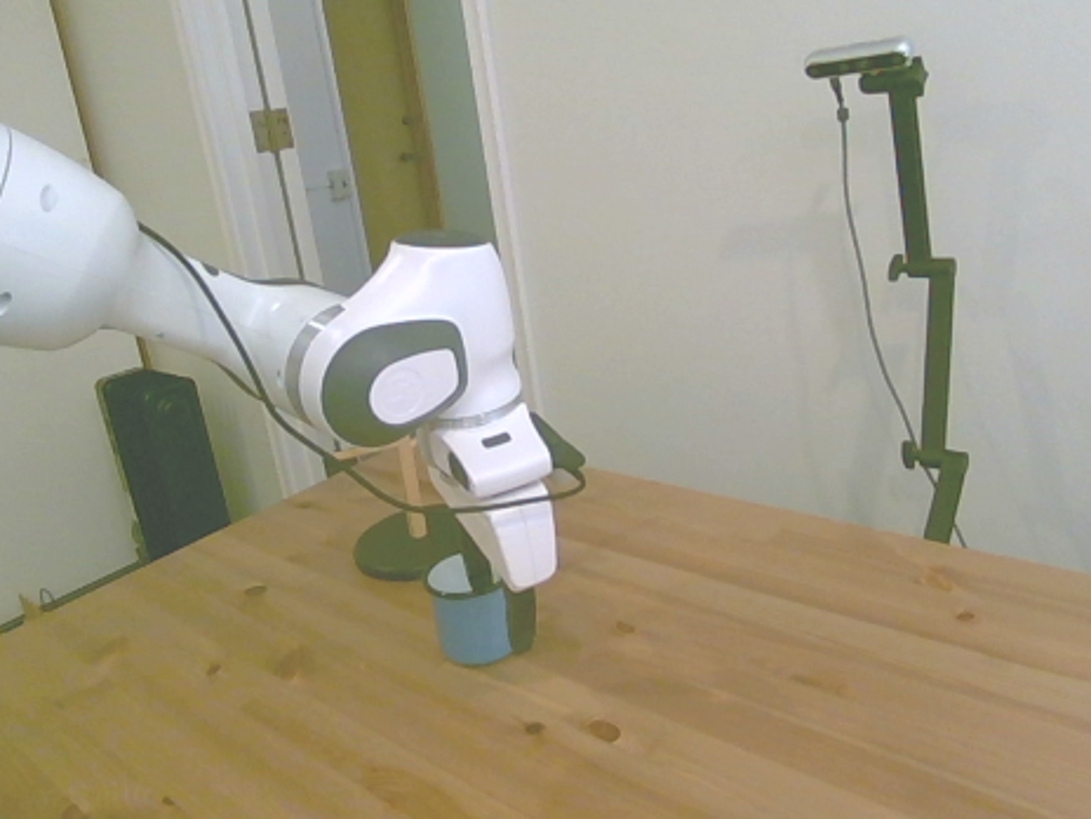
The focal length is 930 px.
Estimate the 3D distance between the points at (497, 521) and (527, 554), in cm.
3.6
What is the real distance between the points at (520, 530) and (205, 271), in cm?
28.3
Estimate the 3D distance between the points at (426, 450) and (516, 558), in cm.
11.0
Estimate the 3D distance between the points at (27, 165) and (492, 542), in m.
0.400
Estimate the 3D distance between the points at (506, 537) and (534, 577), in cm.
4.1
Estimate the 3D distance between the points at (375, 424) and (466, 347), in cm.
9.1
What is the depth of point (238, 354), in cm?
66.3
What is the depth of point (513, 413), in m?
0.700
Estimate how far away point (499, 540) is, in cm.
65.9
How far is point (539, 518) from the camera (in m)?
0.668
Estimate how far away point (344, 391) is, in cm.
59.3
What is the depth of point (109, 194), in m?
0.487
